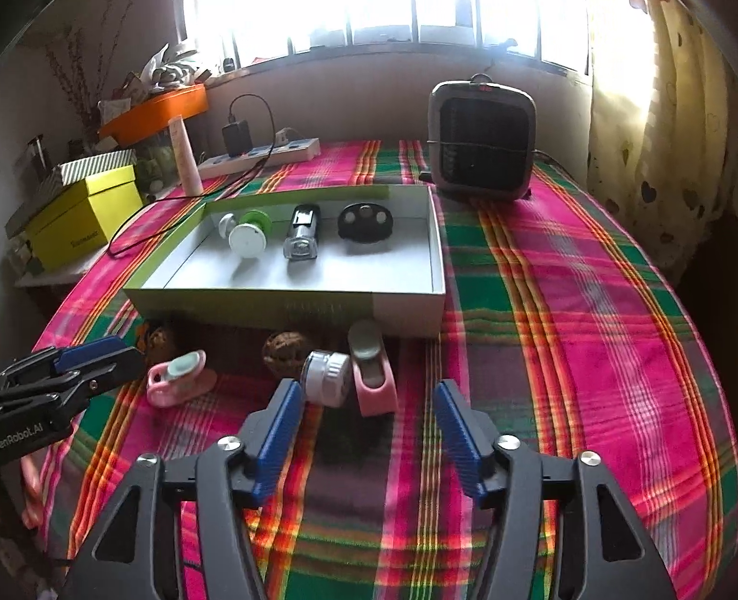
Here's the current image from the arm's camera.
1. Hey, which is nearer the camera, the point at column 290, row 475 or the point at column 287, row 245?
the point at column 290, row 475
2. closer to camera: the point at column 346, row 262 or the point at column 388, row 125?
the point at column 346, row 262
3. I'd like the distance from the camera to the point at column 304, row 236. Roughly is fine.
22 cm
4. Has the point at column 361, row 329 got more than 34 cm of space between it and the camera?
no
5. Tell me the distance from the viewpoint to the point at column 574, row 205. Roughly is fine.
30 cm
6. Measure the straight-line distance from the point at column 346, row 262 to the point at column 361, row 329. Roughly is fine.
9 cm
